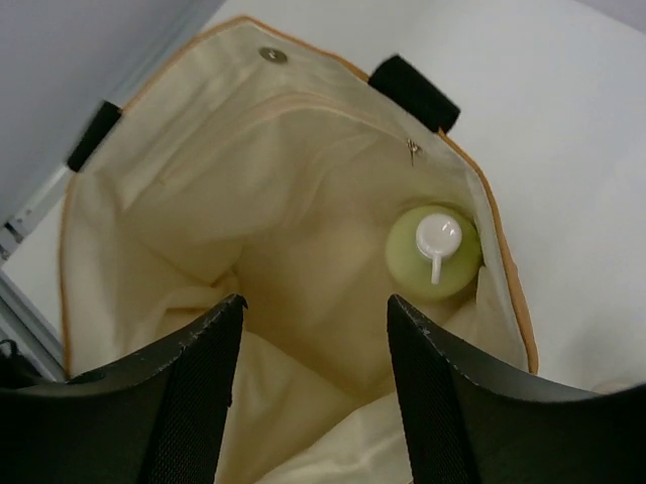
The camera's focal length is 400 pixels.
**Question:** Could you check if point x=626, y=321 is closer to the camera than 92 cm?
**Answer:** Yes.

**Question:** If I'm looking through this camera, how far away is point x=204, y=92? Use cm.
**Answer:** Around 19.0 cm.

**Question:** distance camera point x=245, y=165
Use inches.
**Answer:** Around 9.9 in.

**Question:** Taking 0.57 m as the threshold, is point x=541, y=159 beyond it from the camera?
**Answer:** No.

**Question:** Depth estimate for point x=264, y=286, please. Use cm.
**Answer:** Around 44.4 cm.

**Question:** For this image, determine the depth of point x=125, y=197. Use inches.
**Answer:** Around 8.2 in.

